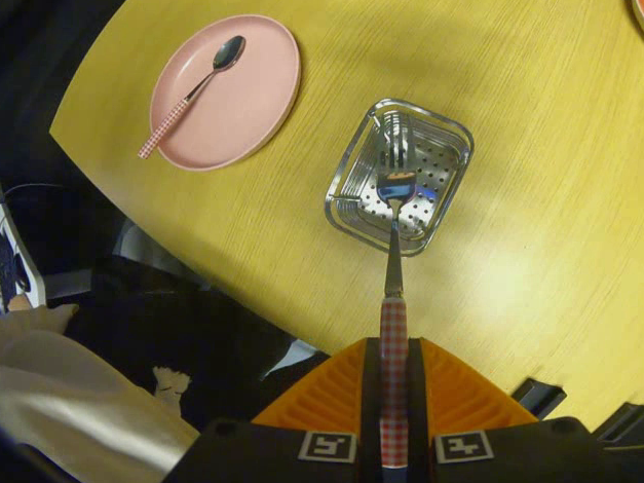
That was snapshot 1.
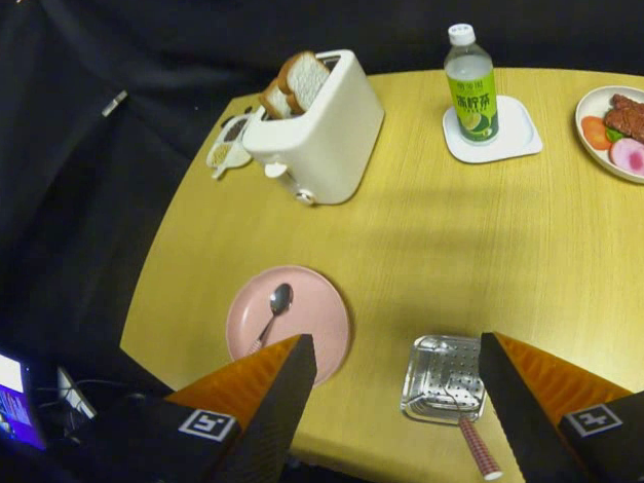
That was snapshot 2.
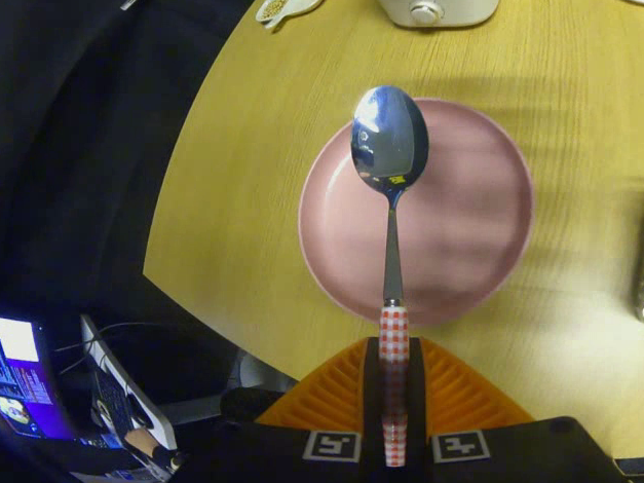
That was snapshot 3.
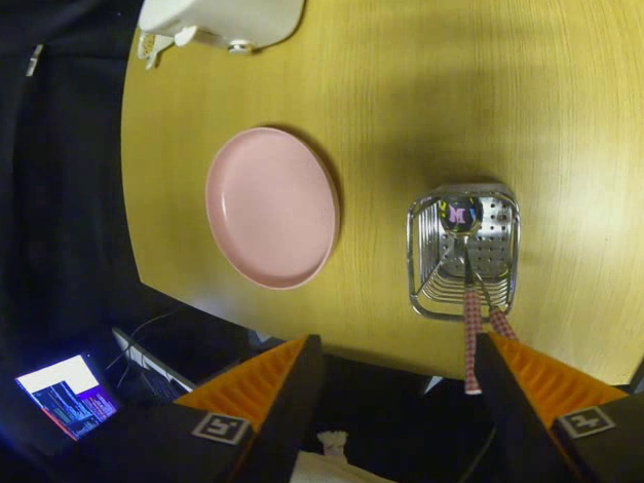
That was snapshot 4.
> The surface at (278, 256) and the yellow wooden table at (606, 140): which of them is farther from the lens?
surface at (278, 256)
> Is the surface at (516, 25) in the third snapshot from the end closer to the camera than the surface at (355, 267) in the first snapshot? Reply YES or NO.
NO
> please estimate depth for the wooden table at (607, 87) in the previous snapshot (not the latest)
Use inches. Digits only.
7.0
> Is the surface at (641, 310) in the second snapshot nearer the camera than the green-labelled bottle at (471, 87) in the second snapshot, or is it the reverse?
surface at (641, 310) in the second snapshot
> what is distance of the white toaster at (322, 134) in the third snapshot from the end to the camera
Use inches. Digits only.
16.0
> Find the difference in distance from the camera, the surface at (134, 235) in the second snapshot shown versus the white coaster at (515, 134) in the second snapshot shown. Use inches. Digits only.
24.1
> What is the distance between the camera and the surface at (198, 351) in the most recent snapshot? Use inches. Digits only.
49.9
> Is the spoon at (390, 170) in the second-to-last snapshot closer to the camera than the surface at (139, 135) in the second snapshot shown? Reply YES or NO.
YES
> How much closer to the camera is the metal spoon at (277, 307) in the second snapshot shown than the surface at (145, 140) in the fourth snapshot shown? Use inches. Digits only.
3.4
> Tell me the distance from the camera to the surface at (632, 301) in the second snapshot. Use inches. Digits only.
9.8
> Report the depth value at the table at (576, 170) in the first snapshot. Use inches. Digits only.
9.2
